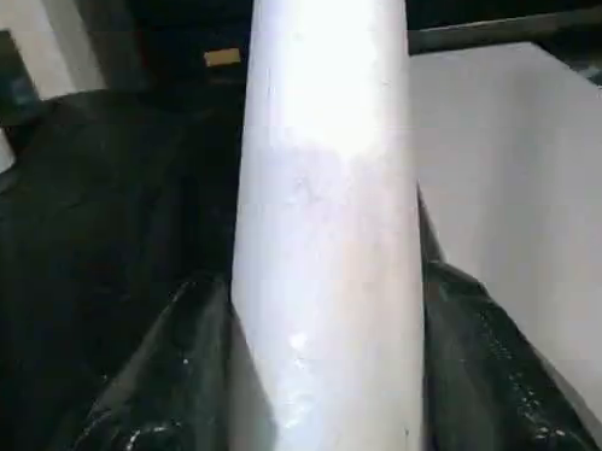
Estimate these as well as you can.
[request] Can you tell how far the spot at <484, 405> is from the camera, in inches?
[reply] 2.7 in
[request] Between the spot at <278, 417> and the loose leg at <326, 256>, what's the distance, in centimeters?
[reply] 3.0 cm
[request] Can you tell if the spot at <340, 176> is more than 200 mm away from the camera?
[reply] no
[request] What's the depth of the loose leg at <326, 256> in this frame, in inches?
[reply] 3.4 in
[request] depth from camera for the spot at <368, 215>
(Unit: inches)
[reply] 3.6 in
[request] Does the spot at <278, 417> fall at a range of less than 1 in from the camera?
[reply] no
